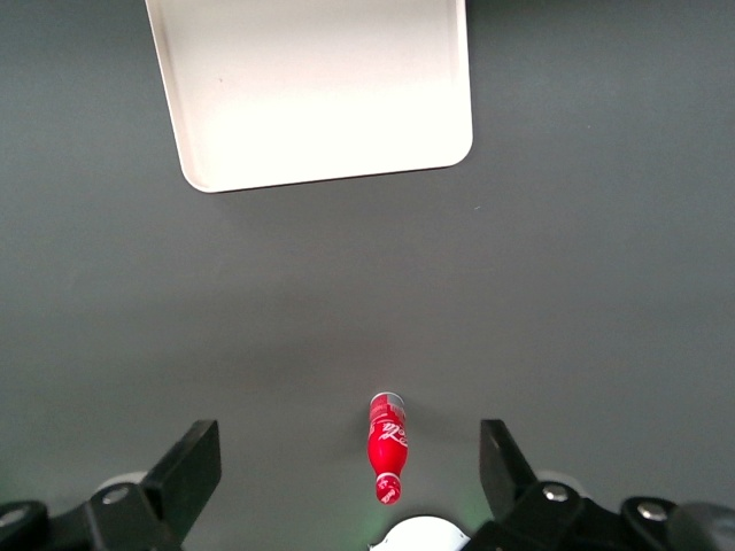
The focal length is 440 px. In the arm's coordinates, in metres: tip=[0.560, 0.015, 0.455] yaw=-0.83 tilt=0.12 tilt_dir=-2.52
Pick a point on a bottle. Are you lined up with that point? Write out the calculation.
Bottle: at (388, 447)
Spot straight below the gripper: (371, 230)
Offset right in the image ~ 0.019 m
Offset up in the image ~ -0.256 m
Image right, in the arm's axes = (cos(yaw), sin(yaw)) = (cos(-0.83), sin(-0.83)) = (0.675, -0.738)
Image up, in the arm's axes = (-sin(yaw), cos(yaw)) = (0.738, 0.675)
Move = offset right * image right + offset up * image up = 0.019 * (0.675, -0.738) + (-0.256) * (0.738, 0.675) = (-0.176, -0.187) m
New position = tip + move = (0.560, 0.015) + (-0.176, -0.187) = (0.384, -0.172) m
Distance to move = sqrt((-0.176)**2 + (-0.187)**2) = 0.257 m
Lined up (within 0.02 m)? 0.257 >= 0.02, so no
